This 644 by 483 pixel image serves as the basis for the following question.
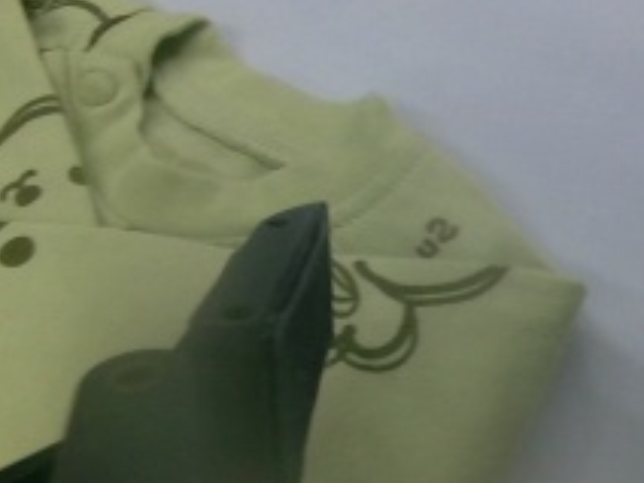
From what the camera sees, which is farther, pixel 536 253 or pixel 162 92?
pixel 162 92

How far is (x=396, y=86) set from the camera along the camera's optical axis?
172 mm

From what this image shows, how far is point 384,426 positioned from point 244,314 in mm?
51

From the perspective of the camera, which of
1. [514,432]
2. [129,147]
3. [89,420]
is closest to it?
[89,420]

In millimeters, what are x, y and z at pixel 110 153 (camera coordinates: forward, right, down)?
(167, -49, -21)

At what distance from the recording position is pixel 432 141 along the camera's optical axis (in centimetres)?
16.0

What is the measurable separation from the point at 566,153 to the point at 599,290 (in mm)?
36

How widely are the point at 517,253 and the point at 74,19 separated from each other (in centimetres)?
13.7

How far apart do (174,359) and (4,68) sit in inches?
5.48

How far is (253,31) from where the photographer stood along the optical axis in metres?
0.19

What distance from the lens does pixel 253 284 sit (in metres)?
0.08

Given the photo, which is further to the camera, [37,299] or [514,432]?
[37,299]

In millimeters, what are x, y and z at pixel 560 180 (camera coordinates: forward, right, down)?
(147, 56, -14)

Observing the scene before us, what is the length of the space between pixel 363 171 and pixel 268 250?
0.07 metres

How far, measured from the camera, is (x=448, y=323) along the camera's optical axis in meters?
0.12

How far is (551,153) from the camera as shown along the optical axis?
151 millimetres

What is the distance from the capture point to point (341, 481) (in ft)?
0.37

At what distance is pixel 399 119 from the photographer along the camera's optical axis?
0.15 metres

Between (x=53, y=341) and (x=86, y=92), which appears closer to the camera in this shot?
(x=53, y=341)

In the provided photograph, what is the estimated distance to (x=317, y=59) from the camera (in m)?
0.18

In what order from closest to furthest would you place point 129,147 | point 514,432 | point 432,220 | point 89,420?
point 89,420 → point 514,432 → point 432,220 → point 129,147

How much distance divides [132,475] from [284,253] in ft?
0.11

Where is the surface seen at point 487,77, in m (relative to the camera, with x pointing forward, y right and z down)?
(0.167, 0.043, -0.043)
